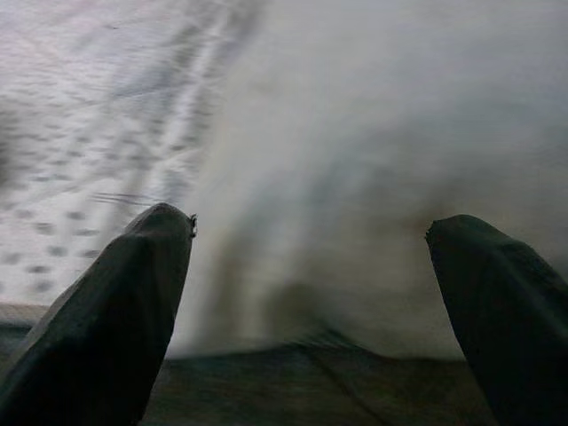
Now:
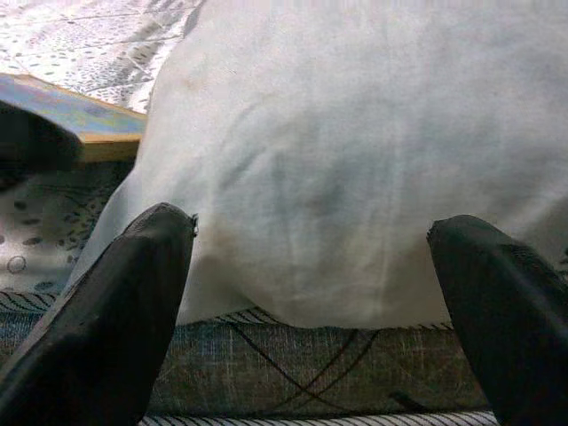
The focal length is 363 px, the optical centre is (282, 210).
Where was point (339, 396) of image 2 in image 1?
out of view
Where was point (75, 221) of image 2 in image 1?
hidden
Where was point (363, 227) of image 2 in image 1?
hidden
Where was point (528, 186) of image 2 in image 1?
out of view
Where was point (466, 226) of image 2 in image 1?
on the gripper
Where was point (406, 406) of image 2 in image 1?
out of view
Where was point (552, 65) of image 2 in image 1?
out of view
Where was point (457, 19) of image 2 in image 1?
out of view
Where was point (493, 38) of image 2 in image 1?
out of view
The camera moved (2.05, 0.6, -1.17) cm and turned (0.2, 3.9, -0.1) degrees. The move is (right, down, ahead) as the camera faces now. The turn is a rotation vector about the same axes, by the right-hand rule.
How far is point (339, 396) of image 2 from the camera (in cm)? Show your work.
In image 1: out of view, so can't triangulate
Estimated depth ~ 18.4 cm
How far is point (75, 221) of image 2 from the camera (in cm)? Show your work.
In image 1: hidden, so can't triangulate
Estimated depth ~ 20.7 cm
